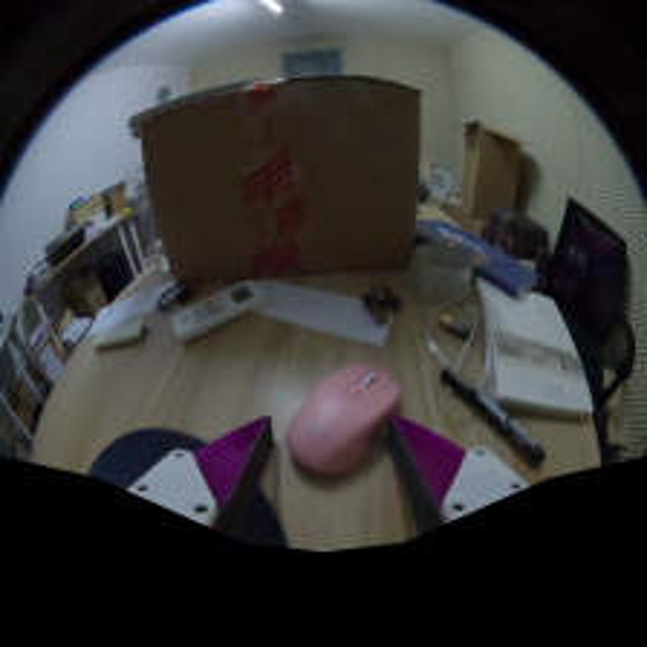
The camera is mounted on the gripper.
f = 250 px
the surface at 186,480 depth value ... 3 inches.
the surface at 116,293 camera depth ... 63 inches.
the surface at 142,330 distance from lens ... 12 inches.
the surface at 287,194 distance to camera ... 12 inches.
